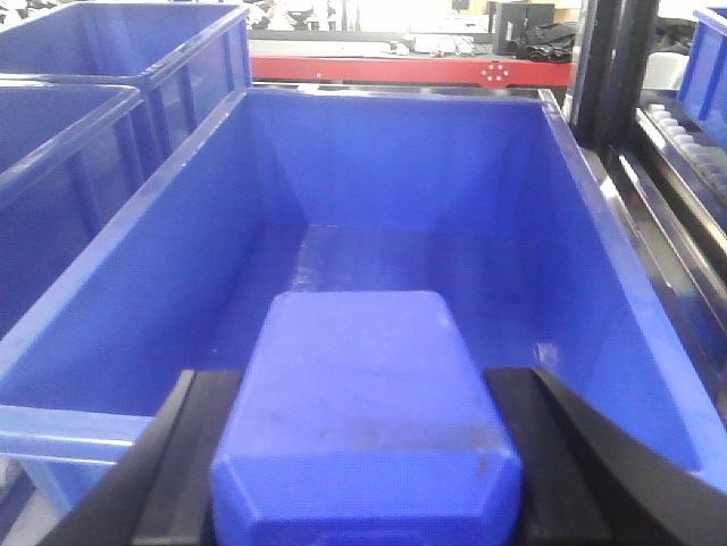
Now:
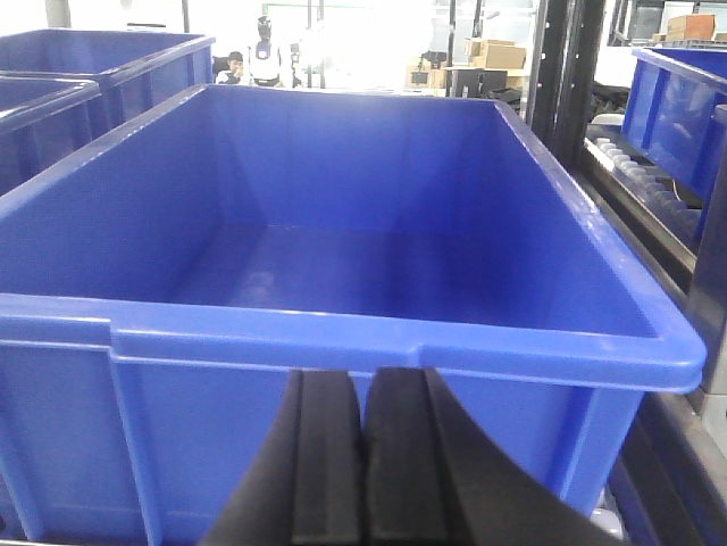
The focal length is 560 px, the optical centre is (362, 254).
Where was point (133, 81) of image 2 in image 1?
[172, 76]
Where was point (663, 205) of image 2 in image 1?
[717, 191]
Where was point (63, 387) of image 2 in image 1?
hidden
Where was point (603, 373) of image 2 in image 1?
hidden
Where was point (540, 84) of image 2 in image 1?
[591, 54]
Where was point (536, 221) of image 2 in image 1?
[582, 265]
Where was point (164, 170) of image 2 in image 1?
[209, 195]
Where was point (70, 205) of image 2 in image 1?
[127, 266]
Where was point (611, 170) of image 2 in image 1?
[662, 149]
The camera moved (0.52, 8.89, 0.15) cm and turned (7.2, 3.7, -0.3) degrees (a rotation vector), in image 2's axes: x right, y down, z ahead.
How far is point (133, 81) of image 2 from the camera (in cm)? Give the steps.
Match in image 1: (172, 76)
Lens distortion: small
Corrected for the turn = (172, 76) rotated by (-7.2, -3.7, 0.3) degrees = (138, 147)
Disparity in y = 147 - 81 = 66 px
Pixels from centre = 147 - 254 = -107 px
Depth = (focal length × move down - pixels from centre × move ahead) / disparity = (560 × 8.89 - (-107) × 0.15) / 66 = (4978.4 - (-16.05)) / 66 = 4994.45 / 66 = 75.7 cm
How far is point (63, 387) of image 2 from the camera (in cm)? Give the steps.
Match in image 1: hidden, so can't triangulate
Estimated depth ≈ 26.0 cm
